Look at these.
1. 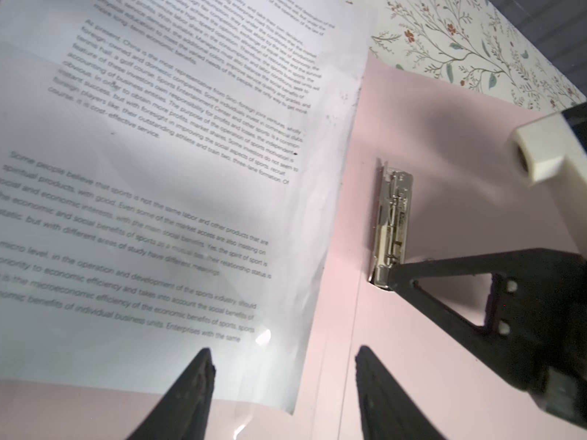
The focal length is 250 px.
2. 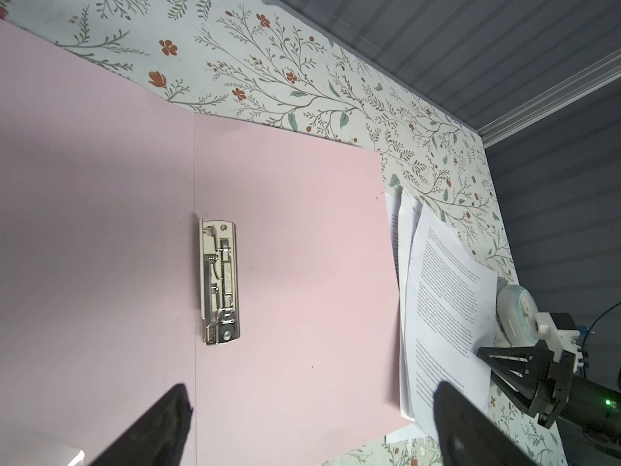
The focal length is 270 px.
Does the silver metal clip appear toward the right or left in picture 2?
left
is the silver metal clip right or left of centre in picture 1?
right
